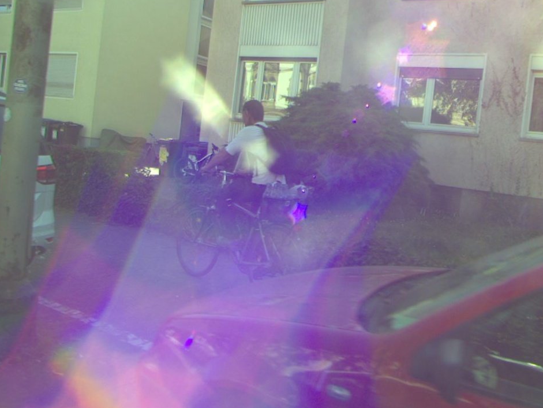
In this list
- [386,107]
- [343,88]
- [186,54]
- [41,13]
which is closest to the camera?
[41,13]

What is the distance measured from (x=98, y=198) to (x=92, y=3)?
1420 cm

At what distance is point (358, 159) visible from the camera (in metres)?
11.0

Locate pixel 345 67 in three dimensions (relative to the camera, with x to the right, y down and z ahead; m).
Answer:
(1.82, -3.21, 13.71)

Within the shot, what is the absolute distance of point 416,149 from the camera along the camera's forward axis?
12.1 metres

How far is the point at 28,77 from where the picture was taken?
3603mm

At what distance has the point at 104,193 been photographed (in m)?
8.81

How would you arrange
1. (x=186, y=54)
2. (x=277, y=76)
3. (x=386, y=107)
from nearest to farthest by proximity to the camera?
(x=386, y=107) < (x=277, y=76) < (x=186, y=54)

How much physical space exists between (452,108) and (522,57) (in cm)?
635

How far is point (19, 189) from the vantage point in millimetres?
3687

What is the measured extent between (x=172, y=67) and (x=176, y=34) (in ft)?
4.15

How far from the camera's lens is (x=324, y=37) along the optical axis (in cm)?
1384

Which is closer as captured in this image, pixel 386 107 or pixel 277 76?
pixel 386 107

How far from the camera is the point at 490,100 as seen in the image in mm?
12430

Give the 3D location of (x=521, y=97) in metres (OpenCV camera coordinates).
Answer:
(5.52, -2.24, 12.01)

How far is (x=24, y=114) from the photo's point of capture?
364 cm

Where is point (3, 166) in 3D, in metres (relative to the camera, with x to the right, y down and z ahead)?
(-1.64, -0.23, 3.66)

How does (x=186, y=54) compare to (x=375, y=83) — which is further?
(x=186, y=54)

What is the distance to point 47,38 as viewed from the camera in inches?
144

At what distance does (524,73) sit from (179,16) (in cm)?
1531

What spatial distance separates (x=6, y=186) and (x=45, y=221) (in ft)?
4.93

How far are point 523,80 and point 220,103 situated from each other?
801 centimetres

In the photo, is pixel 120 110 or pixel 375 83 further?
pixel 120 110
